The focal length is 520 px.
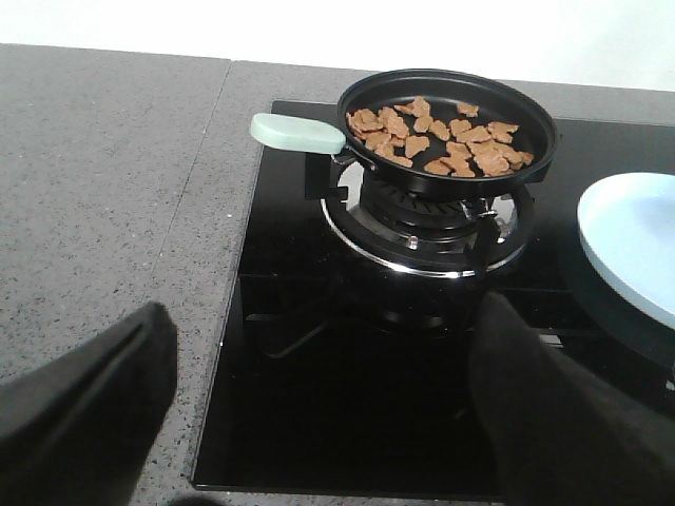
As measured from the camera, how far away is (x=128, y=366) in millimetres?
87

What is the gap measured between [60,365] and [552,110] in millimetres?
625

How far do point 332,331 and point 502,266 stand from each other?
14.7cm

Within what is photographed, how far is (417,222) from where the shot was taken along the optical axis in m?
0.39

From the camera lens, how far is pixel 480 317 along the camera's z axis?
11.5 centimetres

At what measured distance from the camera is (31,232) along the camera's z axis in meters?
0.40

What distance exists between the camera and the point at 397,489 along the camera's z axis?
27.1 centimetres

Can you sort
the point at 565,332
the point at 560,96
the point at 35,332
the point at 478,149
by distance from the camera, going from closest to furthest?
the point at 35,332 < the point at 565,332 < the point at 478,149 < the point at 560,96

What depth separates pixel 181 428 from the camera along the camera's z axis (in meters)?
0.29

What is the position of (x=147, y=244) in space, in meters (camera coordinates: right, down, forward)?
(-0.147, 0.011, 0.399)

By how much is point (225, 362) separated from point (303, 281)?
0.08m

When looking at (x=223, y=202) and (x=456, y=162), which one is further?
(x=223, y=202)

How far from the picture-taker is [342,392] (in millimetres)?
311

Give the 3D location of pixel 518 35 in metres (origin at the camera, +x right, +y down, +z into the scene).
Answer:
(0.217, -0.235, 0.629)

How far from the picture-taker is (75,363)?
80 mm

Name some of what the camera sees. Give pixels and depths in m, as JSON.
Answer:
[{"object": "black pan", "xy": [448, 179], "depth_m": 0.329}, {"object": "meat", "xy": [438, 131], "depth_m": 0.411}]

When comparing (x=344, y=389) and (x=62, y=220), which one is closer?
(x=344, y=389)
